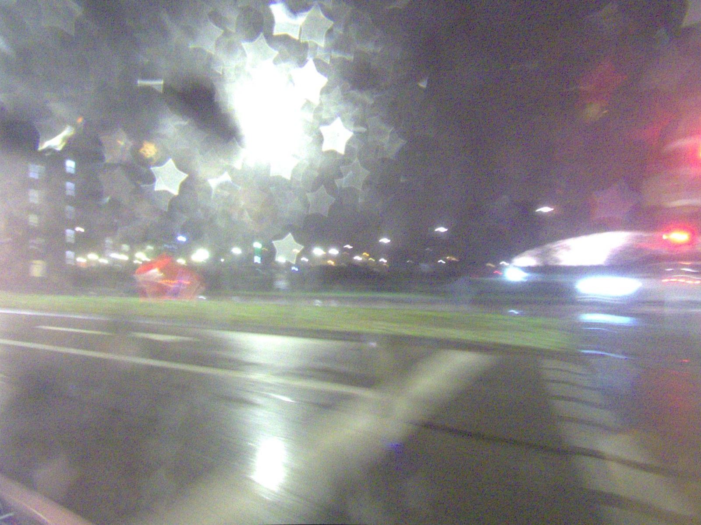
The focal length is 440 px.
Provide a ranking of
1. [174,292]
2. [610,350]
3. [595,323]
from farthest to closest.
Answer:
[174,292], [595,323], [610,350]

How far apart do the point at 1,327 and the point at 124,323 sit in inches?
134

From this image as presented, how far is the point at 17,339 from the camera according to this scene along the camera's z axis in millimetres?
8990

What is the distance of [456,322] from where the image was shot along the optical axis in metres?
10.4

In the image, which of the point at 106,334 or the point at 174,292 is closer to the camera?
the point at 106,334

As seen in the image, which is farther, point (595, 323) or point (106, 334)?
point (595, 323)

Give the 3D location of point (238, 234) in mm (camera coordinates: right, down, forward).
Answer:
(-8047, -1983, 30844)

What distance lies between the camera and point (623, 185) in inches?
2735

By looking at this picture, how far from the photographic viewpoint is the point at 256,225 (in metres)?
28.8

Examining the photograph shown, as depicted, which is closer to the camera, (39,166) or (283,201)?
(283,201)

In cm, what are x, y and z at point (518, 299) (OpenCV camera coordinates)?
(811, 177, 2200)

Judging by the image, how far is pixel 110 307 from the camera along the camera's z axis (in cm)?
1504

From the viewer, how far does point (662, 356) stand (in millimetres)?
6710

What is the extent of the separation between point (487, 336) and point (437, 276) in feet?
181

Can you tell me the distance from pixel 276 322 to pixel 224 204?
2184cm

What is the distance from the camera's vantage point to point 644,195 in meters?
67.4

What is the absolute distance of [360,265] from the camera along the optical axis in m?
70.9

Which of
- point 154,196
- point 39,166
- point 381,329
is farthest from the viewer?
point 39,166

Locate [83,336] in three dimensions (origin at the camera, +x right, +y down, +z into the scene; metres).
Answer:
(-6.06, 1.64, 9.50)

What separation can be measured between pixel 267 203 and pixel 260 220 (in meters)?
1.41

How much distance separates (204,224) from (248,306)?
19.4 meters

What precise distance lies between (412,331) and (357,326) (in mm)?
1340

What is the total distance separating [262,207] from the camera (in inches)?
1191
